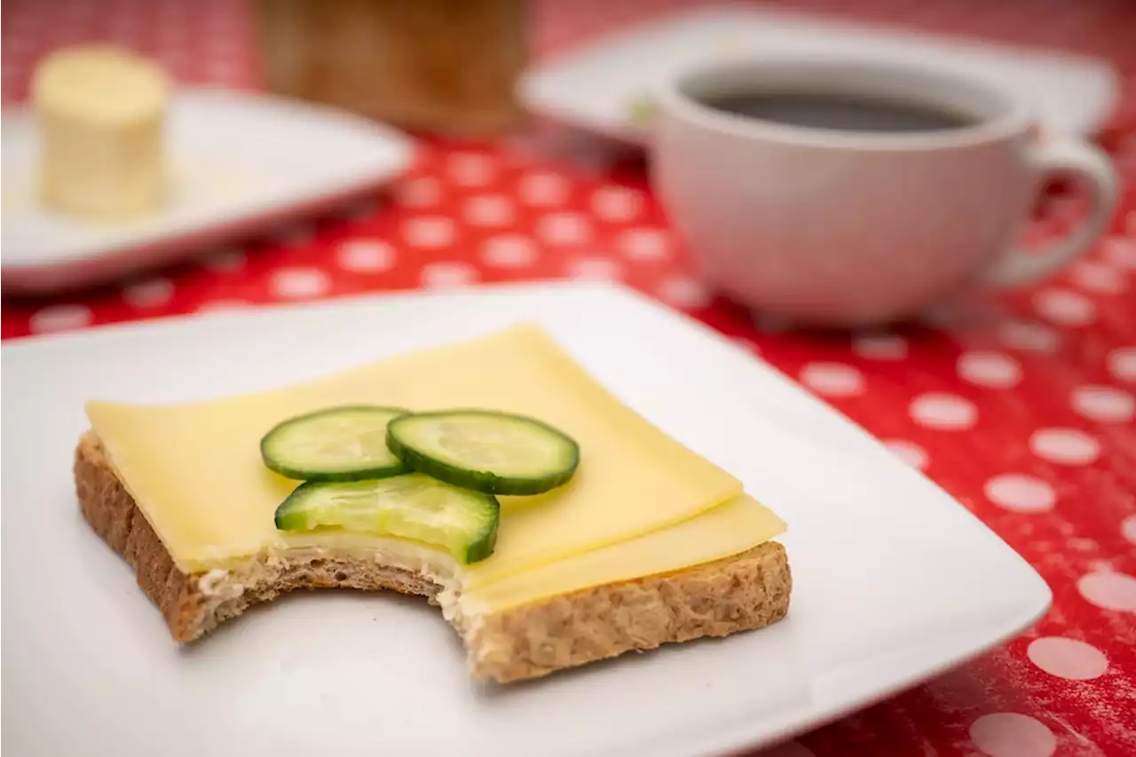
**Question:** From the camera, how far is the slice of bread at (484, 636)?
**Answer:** 0.31 metres.

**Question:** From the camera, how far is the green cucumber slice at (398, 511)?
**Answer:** 0.33 metres.

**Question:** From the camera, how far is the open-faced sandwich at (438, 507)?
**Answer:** 0.33 metres.

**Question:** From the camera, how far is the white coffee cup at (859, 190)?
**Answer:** 0.45 metres.

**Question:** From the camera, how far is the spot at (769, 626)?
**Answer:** 0.33 metres.

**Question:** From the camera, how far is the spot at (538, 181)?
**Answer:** 0.61 metres.

